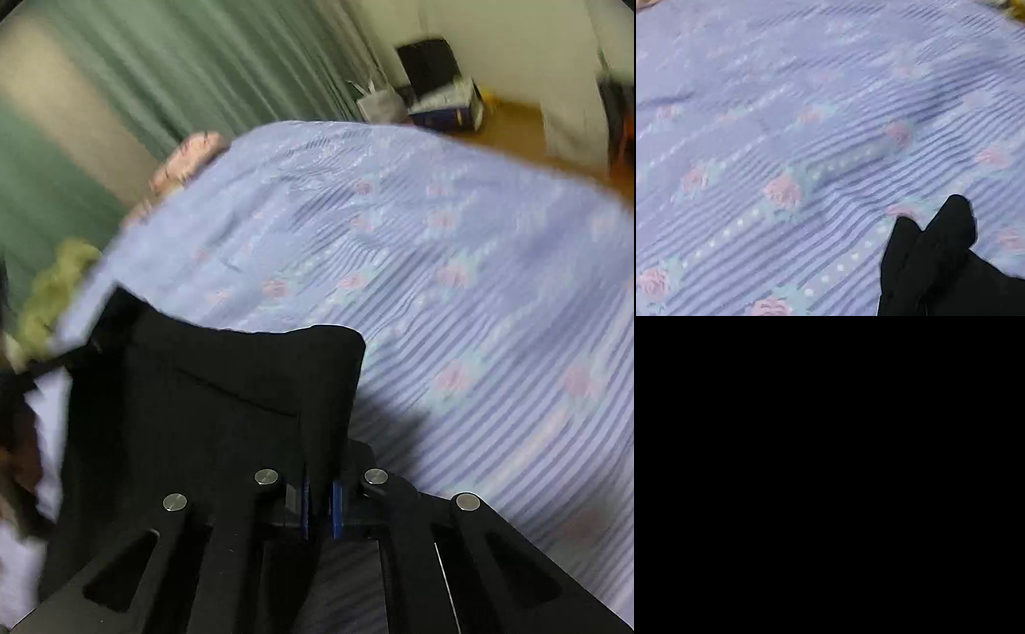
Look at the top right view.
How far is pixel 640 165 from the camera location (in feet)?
0.721

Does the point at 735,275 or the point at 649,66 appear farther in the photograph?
the point at 649,66

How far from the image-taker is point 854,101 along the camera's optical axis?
237 millimetres

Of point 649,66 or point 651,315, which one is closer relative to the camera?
point 651,315

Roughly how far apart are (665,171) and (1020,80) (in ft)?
0.999

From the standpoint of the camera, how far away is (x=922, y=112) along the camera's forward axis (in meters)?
0.229

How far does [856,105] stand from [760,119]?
0.228 ft

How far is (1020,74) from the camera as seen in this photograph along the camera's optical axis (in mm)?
274

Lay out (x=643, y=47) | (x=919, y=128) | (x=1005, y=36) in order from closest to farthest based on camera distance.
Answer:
(x=919, y=128), (x=1005, y=36), (x=643, y=47)

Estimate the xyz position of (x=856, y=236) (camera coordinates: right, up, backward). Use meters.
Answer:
(0.013, -0.039, -0.163)

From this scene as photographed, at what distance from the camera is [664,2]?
536 millimetres

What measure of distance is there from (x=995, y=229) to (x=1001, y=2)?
158.0 cm

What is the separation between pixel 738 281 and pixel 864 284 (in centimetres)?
6.2

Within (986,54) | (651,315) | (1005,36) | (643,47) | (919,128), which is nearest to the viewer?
(651,315)

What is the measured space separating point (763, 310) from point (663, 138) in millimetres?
166

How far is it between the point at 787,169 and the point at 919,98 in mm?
113

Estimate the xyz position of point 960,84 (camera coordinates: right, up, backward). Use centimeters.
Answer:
(10.4, 6.5, -25.5)

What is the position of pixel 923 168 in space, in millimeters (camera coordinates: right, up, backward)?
(56, -6, -194)

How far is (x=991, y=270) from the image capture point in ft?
0.429

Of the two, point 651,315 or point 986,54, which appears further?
point 986,54

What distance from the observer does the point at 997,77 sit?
0.267m

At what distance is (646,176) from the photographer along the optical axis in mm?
211

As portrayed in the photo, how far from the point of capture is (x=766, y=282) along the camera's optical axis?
148 mm
